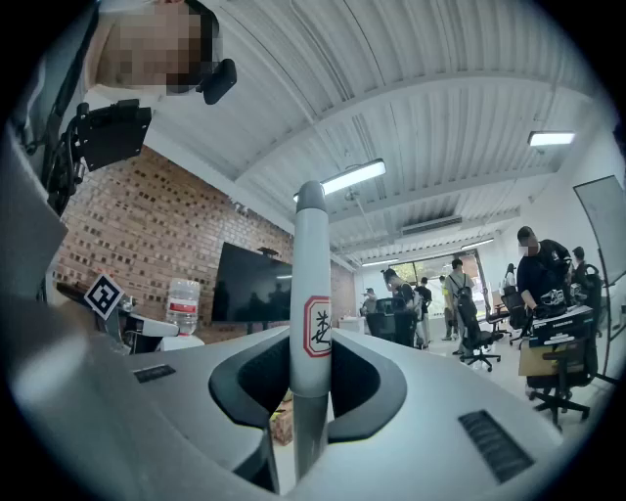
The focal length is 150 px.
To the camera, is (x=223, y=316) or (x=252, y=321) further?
(x=252, y=321)

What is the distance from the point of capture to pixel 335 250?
489.3 cm

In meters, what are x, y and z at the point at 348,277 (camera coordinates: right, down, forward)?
(1.479, 1.218, 5.809)

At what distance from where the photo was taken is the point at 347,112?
1139 millimetres

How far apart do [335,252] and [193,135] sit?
442.8 cm

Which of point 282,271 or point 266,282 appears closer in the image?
point 266,282

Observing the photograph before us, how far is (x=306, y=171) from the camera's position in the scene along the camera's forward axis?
214.8 centimetres

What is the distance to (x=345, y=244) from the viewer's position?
4.769 m

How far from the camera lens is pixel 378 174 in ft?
5.191

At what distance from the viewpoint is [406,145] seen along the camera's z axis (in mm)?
1570

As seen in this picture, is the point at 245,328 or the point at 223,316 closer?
the point at 223,316

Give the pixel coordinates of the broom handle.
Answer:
(310,294)

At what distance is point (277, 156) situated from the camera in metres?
1.682

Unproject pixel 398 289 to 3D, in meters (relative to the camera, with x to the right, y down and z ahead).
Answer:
(1.540, 0.745, 2.359)

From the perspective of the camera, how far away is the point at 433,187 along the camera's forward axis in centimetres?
212.8

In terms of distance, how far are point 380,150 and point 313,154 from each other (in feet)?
3.091

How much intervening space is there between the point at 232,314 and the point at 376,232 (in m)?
3.899

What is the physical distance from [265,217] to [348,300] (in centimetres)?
448.7
